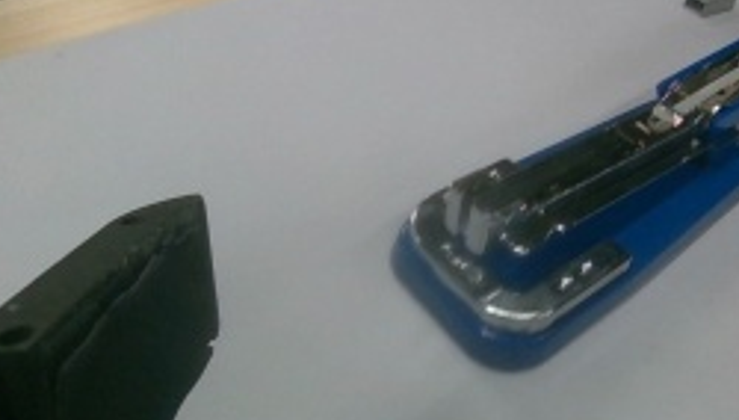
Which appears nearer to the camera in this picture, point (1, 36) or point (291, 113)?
point (291, 113)

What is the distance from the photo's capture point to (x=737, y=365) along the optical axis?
168 millimetres

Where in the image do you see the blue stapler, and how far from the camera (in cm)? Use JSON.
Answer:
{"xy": [610, 193], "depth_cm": 18.1}

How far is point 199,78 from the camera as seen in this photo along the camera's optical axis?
0.263m

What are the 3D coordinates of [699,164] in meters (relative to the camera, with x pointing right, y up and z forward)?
(0.110, 0.015, 0.203)

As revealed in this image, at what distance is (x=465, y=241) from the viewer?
16.5 centimetres

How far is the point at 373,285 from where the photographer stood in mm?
190

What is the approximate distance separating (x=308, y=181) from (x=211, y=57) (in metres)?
0.088

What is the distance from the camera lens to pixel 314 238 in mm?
203

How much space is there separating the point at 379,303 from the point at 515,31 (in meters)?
0.166

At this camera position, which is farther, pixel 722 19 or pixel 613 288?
pixel 722 19

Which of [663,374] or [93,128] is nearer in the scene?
[663,374]

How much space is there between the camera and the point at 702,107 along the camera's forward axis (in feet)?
0.650

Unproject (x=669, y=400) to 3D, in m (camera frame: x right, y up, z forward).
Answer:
(0.078, -0.050, 0.162)

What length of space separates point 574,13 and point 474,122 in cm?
10.6

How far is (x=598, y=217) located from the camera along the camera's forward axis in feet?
0.589

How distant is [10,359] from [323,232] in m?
0.144

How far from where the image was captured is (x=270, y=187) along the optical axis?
0.719 ft
